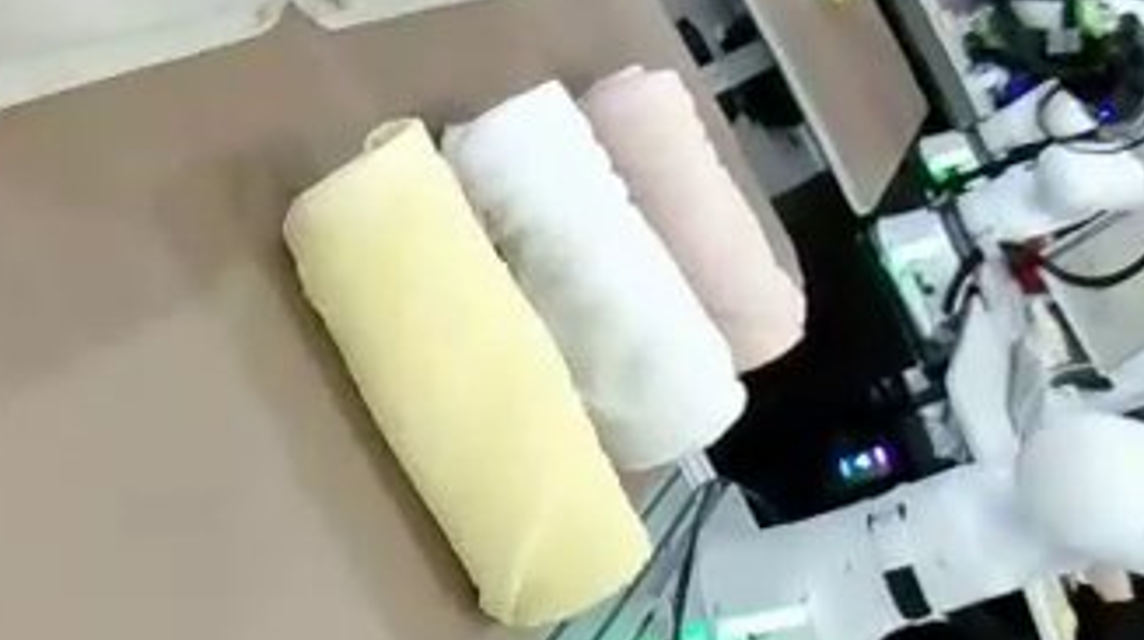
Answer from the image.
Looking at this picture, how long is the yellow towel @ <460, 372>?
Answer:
20.7 centimetres
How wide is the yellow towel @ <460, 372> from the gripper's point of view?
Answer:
7.9 centimetres
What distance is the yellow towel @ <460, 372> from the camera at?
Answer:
51.3 centimetres
